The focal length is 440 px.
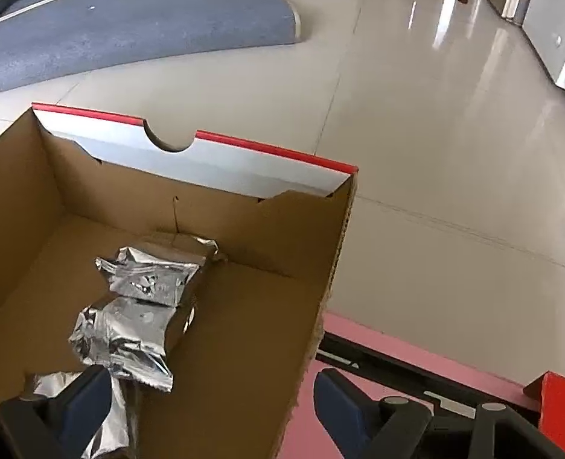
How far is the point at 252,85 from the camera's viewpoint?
1.001m

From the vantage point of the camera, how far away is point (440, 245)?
2.435ft

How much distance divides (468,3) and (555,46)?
1.944ft

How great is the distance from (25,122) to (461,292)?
0.648m

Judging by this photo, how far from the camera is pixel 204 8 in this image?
1.060 metres

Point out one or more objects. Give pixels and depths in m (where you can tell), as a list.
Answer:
- blue-grey mat [117,26]: 0.984 m
- packets [128,340]: 0.234 m
- pink tabletop [328,454]

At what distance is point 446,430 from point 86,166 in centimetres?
30.1

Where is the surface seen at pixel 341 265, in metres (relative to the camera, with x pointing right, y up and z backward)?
(0.093, -0.054, -0.693)

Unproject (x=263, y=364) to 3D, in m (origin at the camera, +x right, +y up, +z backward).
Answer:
(-0.011, -0.089, -0.289)

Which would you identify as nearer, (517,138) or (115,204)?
(115,204)

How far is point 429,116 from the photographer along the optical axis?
3.295 feet

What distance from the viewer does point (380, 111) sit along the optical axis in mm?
985

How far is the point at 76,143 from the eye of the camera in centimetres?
29.3

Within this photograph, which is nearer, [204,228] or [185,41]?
[204,228]

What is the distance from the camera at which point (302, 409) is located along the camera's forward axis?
276 millimetres

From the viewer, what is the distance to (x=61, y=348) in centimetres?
28.1

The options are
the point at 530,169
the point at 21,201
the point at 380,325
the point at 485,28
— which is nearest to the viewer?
the point at 21,201
